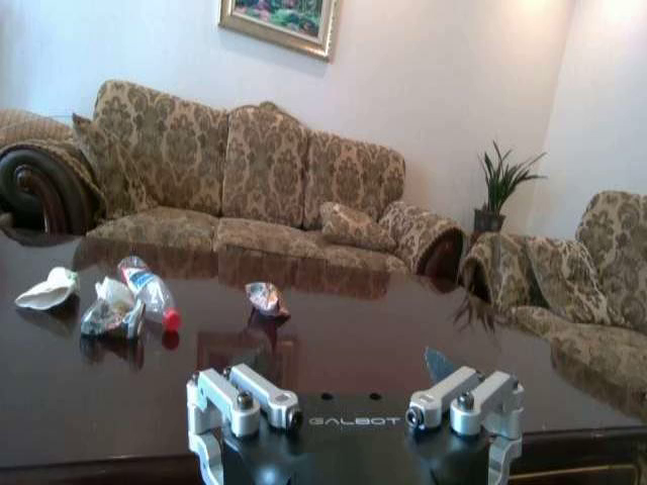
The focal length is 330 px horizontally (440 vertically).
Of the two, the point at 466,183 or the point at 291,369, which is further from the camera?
the point at 466,183

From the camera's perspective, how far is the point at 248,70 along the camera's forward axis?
2205 millimetres

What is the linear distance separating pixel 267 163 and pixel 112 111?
84.5 centimetres

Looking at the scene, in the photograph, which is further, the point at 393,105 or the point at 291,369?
the point at 393,105

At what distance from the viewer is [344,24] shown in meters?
2.331

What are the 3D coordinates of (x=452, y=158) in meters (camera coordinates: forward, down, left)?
(2.662, -0.534, -1.021)

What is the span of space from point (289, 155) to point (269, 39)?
0.641 meters

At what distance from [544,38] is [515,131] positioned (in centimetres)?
60.0

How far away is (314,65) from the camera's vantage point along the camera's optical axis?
2.317m

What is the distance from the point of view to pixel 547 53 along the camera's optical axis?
2.710 metres

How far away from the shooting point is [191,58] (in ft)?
6.889

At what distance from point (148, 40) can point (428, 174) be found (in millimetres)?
2072

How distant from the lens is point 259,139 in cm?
201.5

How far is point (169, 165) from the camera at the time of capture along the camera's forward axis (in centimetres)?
184.7

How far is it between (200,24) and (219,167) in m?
0.736

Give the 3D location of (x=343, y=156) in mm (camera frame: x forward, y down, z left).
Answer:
(2149, -440, -110)

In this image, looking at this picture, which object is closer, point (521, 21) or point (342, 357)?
point (342, 357)

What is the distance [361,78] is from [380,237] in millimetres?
1099

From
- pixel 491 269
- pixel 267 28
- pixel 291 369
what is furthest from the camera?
pixel 267 28

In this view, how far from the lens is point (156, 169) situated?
1.821 metres

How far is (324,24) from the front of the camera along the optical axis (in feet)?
7.468

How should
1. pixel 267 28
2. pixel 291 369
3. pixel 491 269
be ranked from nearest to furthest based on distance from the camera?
pixel 291 369, pixel 491 269, pixel 267 28

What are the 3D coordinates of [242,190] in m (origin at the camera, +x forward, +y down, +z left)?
(1.971, -0.250, 0.503)
